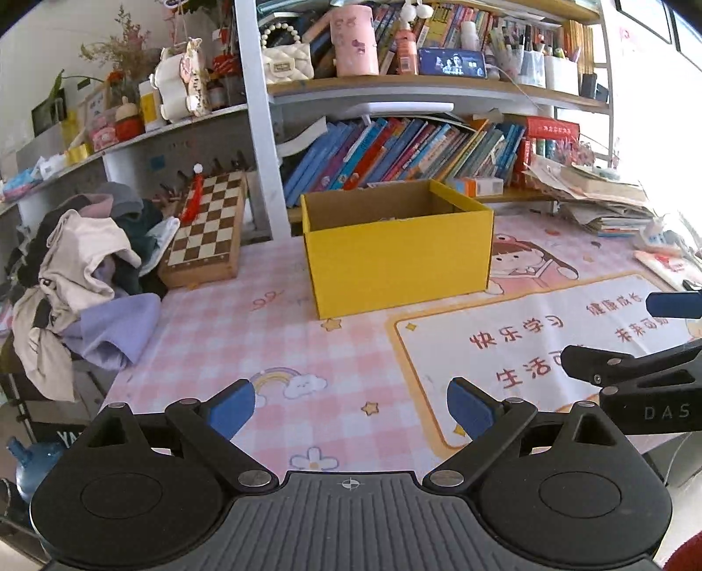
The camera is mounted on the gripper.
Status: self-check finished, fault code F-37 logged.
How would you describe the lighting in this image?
The scene is brightly lit, with the right side appearing especially bright.
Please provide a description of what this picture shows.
Black gripper jaws with blue pads extend over a desk with a pink checked covering, on which an open yellow box and a chessboard stand before shelves of books, with a pile of clothes to the left.
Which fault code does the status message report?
Fault code F-37
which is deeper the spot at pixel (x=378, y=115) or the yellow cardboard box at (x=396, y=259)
the spot at pixel (x=378, y=115)
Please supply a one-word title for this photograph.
Desk
